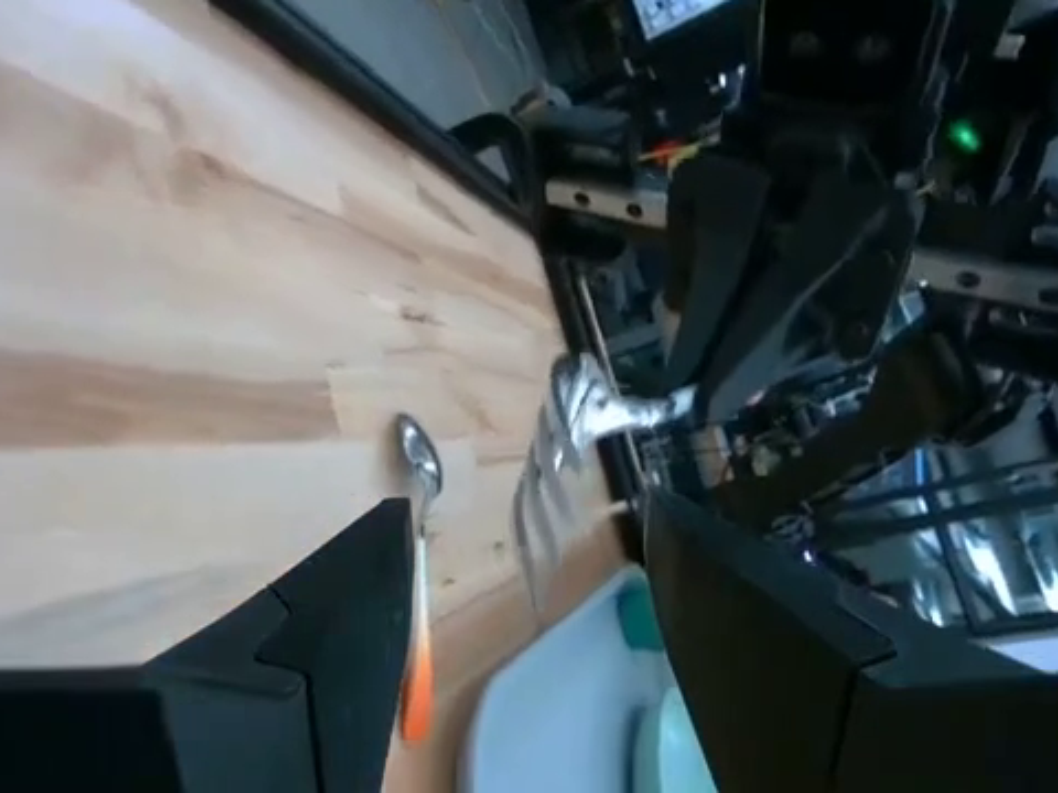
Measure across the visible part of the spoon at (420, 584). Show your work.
True span ~ 16.2 cm
Endpoints: (418, 423), (423, 738)
Span in pixels = sqrt((423 - 418)**2 + (738 - 423)**2) = 315 px
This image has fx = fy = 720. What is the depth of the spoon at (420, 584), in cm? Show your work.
Depth = focal length * true span / span in pixels = 720 * 16.2 / 315 = 37.0 cm
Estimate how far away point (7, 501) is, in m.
0.20
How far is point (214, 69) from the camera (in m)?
0.34
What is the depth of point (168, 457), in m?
0.25
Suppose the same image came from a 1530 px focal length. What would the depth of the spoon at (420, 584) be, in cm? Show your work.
Depth = focal length * true span / span in pixels = 1530 * 16.2 / 315 = 78.7 cm
